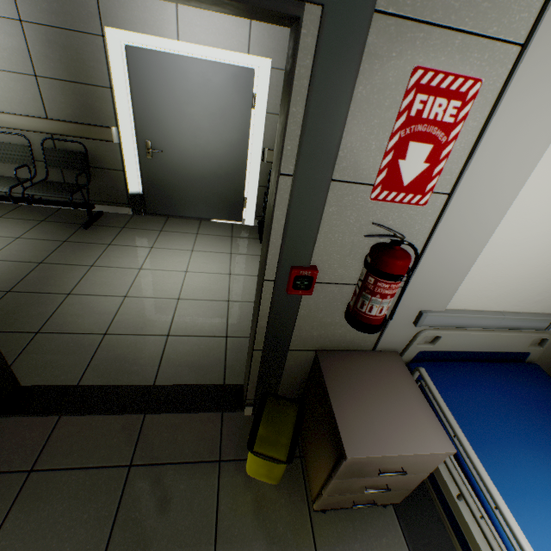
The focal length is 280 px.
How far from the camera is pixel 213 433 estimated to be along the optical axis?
5.84 feet

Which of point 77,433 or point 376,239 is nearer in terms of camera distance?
point 376,239

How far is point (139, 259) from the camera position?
10.7ft

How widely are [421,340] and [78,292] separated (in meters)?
2.97

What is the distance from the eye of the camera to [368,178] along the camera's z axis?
1084mm

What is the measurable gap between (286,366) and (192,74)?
3.61 m

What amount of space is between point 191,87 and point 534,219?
12.3 ft

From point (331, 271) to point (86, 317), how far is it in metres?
2.26

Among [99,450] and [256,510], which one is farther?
[99,450]

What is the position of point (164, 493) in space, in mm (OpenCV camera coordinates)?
(-602, 1179, 1488)

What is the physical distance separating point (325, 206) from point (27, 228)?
4.10 m

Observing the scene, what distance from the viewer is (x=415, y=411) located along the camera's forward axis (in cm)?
133

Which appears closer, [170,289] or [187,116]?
[170,289]

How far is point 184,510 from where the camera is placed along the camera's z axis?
1442mm

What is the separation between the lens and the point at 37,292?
259cm

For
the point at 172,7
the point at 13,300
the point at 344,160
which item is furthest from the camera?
the point at 172,7

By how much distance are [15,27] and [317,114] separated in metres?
4.21

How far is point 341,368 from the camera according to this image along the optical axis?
1.49 metres

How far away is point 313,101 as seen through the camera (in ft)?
2.95

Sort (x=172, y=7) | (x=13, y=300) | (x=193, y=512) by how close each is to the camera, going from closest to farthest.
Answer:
1. (x=193, y=512)
2. (x=13, y=300)
3. (x=172, y=7)

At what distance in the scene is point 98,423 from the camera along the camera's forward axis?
1731mm

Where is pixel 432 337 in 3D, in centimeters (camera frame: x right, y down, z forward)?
(96, 38, 168)

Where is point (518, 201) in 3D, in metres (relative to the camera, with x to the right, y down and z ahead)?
(1.07, -0.32, 1.21)
